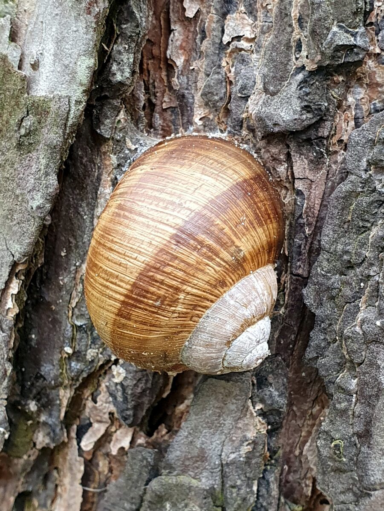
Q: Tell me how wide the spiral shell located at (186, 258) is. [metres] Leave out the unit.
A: 0.038
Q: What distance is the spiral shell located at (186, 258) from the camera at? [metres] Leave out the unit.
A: 0.108
